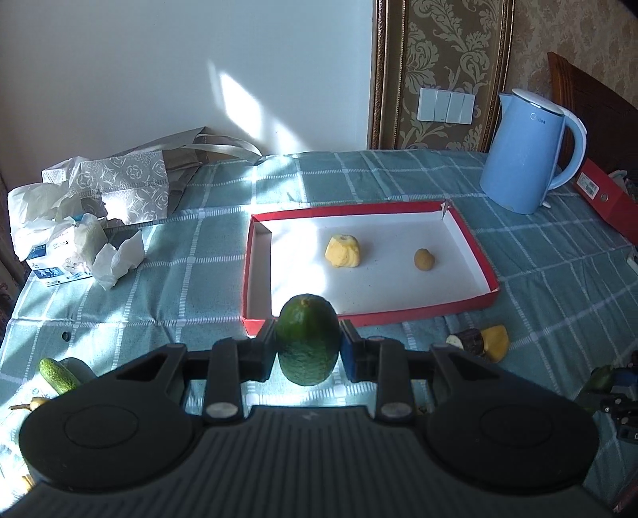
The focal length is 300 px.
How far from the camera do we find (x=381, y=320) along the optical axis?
0.32 metres

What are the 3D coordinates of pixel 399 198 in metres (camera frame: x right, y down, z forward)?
(0.161, -0.097, 0.507)

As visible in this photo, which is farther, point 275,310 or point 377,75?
point 377,75

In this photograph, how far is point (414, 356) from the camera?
91 mm

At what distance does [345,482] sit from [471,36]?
0.85 meters

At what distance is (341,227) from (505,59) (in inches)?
27.37

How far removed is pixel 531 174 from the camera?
1.435ft

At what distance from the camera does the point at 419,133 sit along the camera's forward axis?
2.311ft

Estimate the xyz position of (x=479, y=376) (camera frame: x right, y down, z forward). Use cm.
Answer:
(4.9, 3.6, 7.1)

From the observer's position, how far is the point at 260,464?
0.146ft

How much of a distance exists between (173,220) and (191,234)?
0.208 feet

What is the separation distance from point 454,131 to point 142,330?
844mm

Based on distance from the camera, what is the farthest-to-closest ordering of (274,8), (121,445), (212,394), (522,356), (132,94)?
(132,94) > (274,8) > (522,356) > (212,394) > (121,445)

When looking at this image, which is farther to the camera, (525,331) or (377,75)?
(377,75)

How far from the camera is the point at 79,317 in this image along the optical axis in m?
0.33

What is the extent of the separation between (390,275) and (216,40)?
0.65 metres

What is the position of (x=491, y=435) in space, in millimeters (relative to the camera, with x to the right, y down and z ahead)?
(38, 38, 45)

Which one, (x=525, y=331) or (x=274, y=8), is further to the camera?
(x=274, y=8)

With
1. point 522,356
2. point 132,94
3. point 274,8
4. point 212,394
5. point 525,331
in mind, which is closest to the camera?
point 212,394

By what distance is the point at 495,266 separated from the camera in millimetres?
391

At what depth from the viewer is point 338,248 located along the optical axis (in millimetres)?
373

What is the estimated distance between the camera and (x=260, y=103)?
0.69 meters

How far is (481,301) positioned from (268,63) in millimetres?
676
